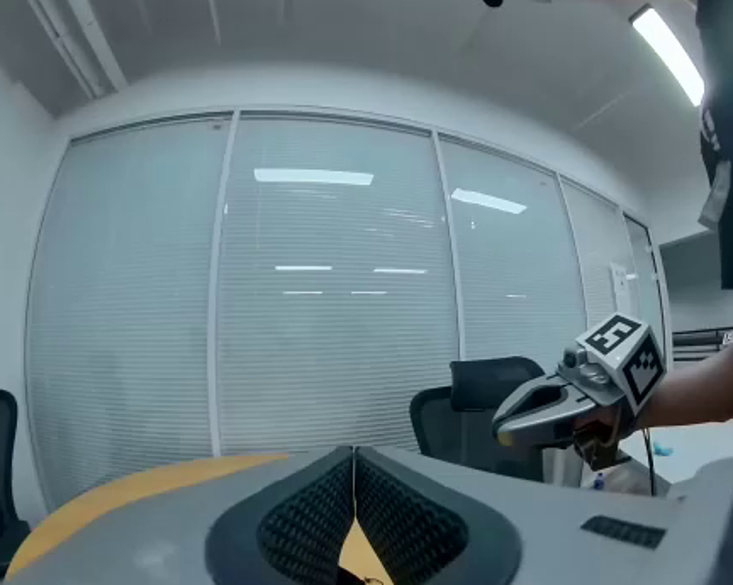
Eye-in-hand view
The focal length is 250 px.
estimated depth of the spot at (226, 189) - 101.6 centimetres
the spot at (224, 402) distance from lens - 84.1 centimetres
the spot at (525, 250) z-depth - 137.0 centimetres
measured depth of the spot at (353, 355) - 101.0 centimetres
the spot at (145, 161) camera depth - 93.1 centimetres
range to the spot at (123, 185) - 87.9 centimetres
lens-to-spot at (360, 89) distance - 133.4 centimetres
